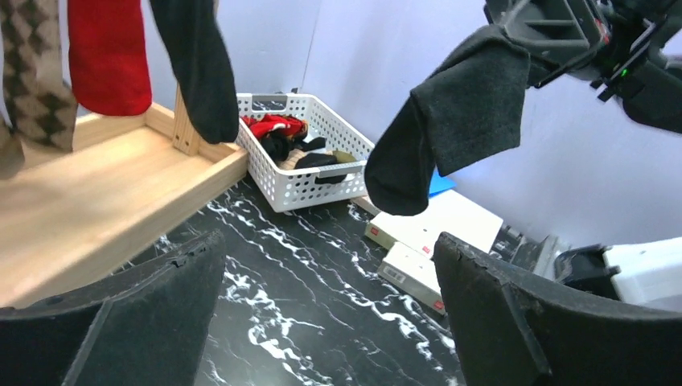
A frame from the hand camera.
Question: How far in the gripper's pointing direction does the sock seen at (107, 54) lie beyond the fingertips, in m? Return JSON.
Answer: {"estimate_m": 0.270}

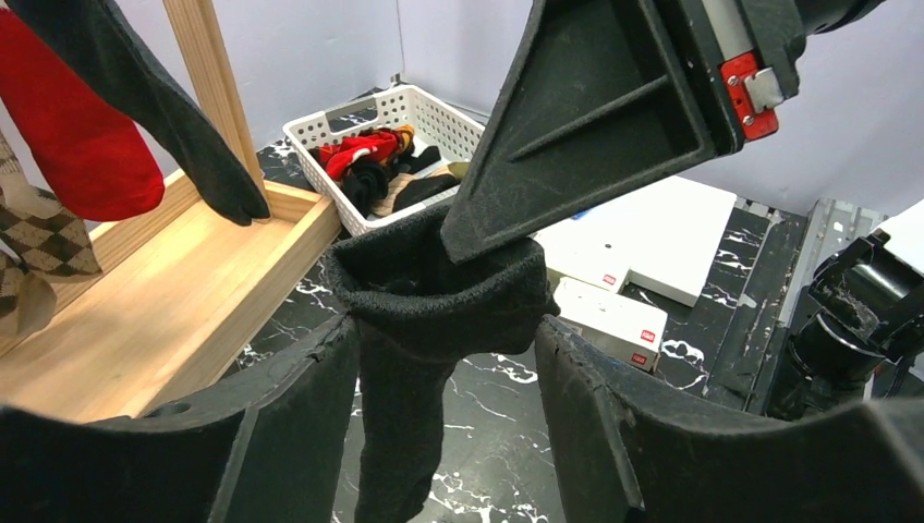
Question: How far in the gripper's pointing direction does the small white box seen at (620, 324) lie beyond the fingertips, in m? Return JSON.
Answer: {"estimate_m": 0.168}

